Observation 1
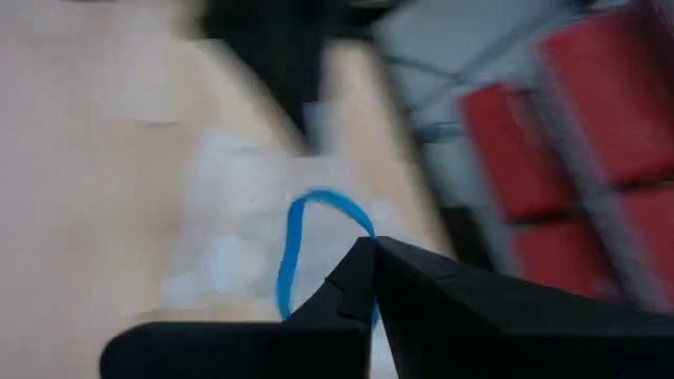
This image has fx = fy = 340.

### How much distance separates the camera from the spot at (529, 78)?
Approx. 128.2 cm

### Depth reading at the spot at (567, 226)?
Approx. 112.6 cm

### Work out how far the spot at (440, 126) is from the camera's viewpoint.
Approx. 184.1 cm

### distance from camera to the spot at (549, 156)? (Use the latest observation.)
Approx. 118.6 cm

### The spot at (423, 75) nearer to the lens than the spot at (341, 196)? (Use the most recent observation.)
No

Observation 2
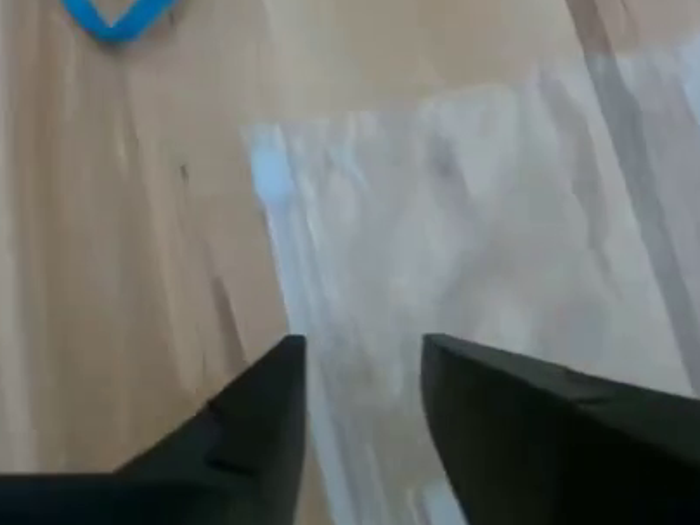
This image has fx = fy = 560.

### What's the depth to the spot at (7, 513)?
Approx. 3.3 cm

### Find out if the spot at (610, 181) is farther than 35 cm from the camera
No

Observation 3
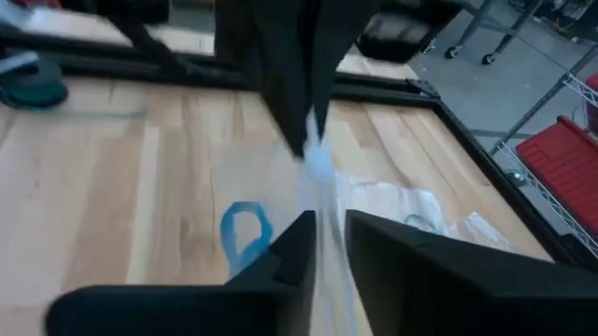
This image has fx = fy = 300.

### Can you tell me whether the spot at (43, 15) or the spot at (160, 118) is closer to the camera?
The spot at (160, 118)

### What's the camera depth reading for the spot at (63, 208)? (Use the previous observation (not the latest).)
Approx. 14.7 cm

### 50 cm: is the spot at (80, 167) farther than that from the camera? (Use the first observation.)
No

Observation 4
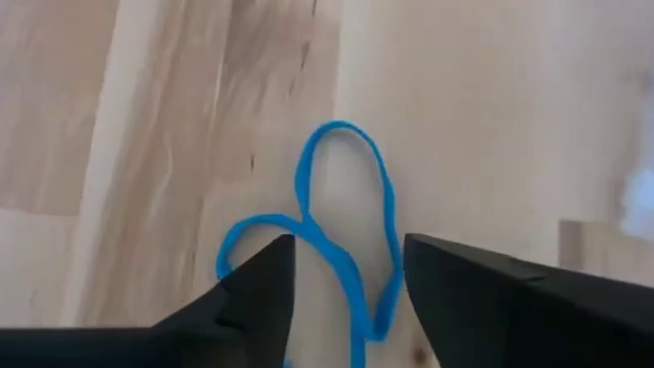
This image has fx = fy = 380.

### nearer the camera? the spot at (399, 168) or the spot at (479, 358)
The spot at (479, 358)

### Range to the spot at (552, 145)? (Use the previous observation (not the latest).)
Approx. 120.5 cm

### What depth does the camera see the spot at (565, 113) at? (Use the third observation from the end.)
Approx. 16.8 cm

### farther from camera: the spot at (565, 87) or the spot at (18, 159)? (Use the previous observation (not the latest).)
The spot at (565, 87)

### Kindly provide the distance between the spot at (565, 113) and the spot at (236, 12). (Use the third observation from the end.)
Approx. 10.1 cm

